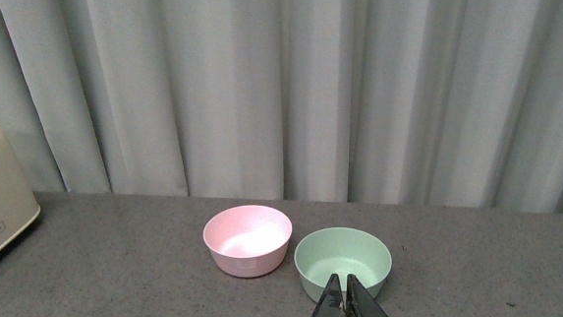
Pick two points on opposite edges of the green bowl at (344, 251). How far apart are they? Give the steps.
True span: about 11.8 cm
Opposite edges: (297, 267), (391, 259)
Span in pixels = sqrt((391 - 297)^2 + (267 - 259)^2) = 94 px
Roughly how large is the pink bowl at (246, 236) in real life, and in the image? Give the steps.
True span: about 11.4 cm
Opposite edges: (204, 241), (288, 241)
Span in pixels = 288 - 204 = 84 px
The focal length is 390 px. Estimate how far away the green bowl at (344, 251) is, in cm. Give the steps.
Depth = focal length * true span / span in pixels = 390 * 11.8 / 94 = 49.0 cm
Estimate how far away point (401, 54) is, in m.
0.58
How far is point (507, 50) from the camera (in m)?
0.56
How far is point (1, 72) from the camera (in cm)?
59.7
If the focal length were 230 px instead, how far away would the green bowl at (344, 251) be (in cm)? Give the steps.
Depth = focal length * true span / span in pixels = 230 * 11.8 / 94 = 28.9 cm
